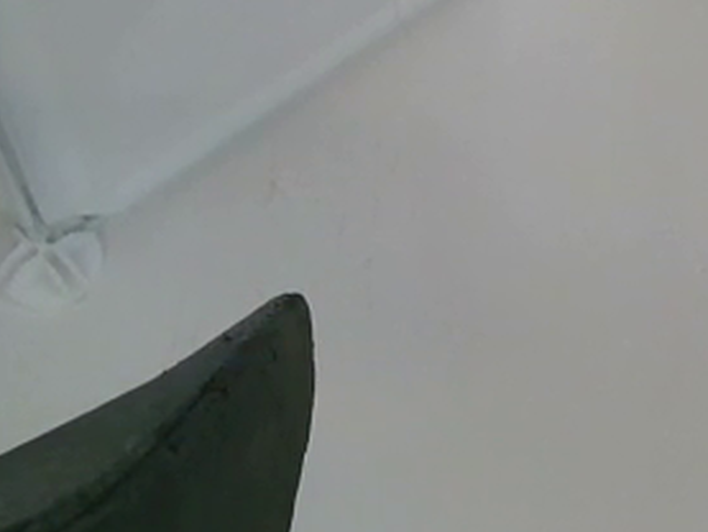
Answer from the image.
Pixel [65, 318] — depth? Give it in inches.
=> Depth: 14.6 in.
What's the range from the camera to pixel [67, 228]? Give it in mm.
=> I'd estimate 363 mm.
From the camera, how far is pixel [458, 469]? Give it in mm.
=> That's 364 mm.
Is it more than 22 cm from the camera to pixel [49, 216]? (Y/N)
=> Y
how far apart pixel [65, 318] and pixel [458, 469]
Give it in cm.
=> It's about 14.8 cm.
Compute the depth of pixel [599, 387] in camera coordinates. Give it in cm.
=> Looks like 37.9 cm.
